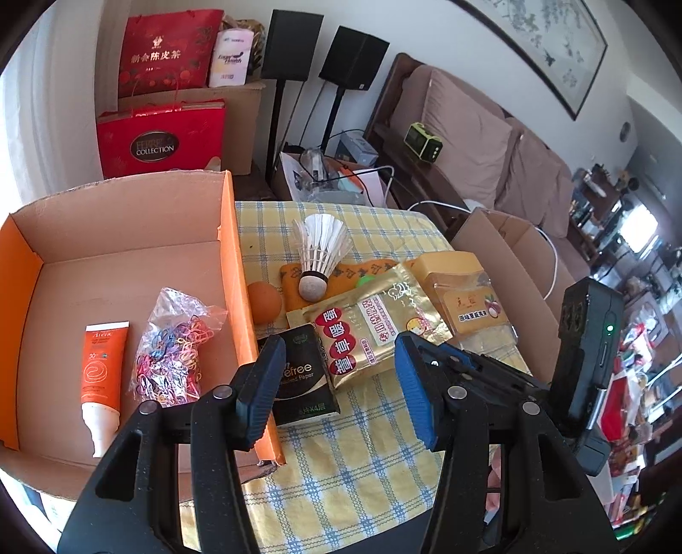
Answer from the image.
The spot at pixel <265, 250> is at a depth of 29.4 centimeters.
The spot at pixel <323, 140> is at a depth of 94.4 centimeters.
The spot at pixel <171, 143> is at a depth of 43.1 centimeters.
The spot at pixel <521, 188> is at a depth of 113.1 centimeters.
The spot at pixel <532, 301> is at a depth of 32.7 centimeters.
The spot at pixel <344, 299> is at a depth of 22.6 centimeters.
